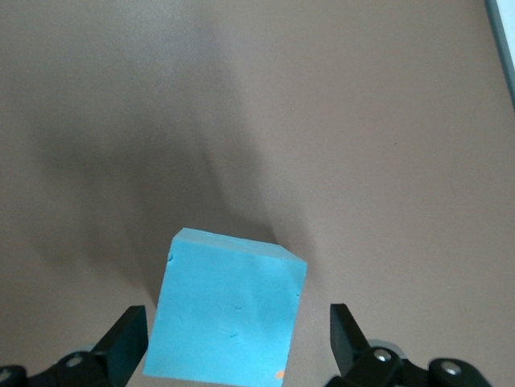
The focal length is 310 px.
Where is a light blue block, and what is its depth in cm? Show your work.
Location: (229, 297)
Edge pixels: (159, 298), (293, 328)
Size in the image = sqrt((293 - 159)^2 + (328 - 298)^2) = 137 px
Actual size: about 5.9 cm
Distance = focal length * actual size / size in the image = 310 * 5.9 / 137 = 13.4 cm
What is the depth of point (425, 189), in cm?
21.2
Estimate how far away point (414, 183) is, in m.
0.211
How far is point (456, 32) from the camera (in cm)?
21.8
